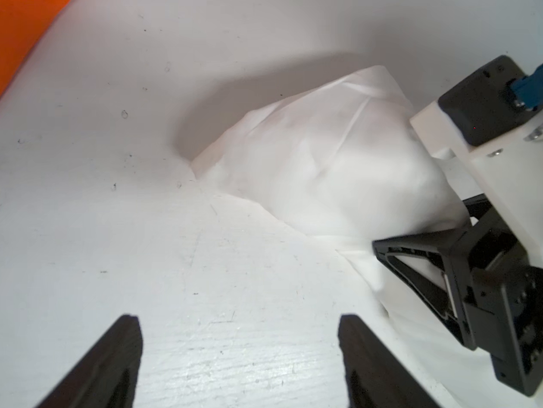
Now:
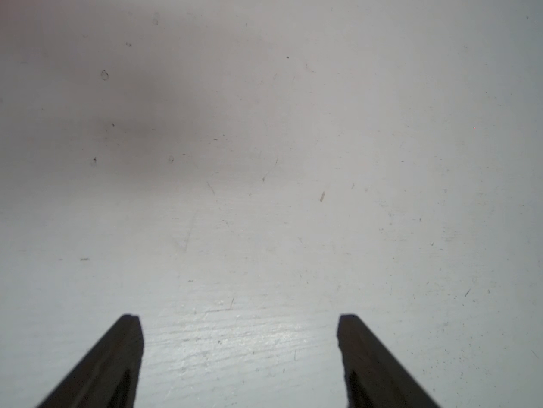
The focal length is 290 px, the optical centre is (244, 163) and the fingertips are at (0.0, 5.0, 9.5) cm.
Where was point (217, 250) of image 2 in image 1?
[219, 266]
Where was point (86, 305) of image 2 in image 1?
[103, 313]
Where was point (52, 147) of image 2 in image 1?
[80, 175]
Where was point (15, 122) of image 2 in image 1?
[51, 155]
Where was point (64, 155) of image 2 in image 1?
[90, 182]
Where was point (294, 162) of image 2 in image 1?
[288, 188]
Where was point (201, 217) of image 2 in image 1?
[205, 236]
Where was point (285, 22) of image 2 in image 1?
[277, 65]
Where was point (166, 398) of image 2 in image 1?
[172, 404]
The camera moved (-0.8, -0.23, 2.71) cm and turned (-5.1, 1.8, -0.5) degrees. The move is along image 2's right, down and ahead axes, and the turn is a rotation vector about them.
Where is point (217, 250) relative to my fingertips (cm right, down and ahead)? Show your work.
In image 1: (219, 266)
Lens distortion: small, but non-square pixels can throw off triangulation
Depth ≈ 19.2 cm
Right of the camera ≈ -1.8 cm
Down from the camera ≈ 5.4 cm
From the fingertips = (right, down, depth) - fingertips = (-1.8, 5.4, 19.2) - (0.0, 5.0, 9.5) = (-1.8, 0.4, 9.7) cm
Between the fingers? no
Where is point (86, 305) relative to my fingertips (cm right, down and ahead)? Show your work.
In image 1: (103, 313)
Lens distortion: small
Without the rotation = (103, 313) rotated by (5.1, -1.8, 0.5) degrees = (96, 282)
Shift in y = 282 - 305 = -23 px
Pixels from centre = 282 - 163 = 119 px
Depth = (focal length * move down - pixels from centre * move ahead) / shift = (290 * (-0.23) - 119 * 2.71) / (-23) = (-66.7 - 322.49) / (-23) = -389.19 / (-23) = 16.9 cm
Right of the camera ≈ -9.2 cm
Down from the camera ≈ 7.7 cm
From the fingertips = (right, down, depth) - fingertips = (-9.2, 7.7, 16.9) - (0.0, 5.0, 9.5) = (-9.2, 2.7, 7.4) cm
Between the fingers? no
